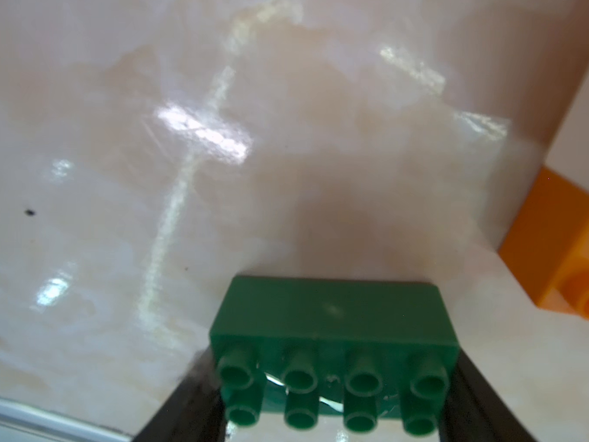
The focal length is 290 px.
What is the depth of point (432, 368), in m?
0.068
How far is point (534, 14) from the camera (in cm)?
6.2
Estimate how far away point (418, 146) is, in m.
0.074
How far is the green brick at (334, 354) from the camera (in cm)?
7.2
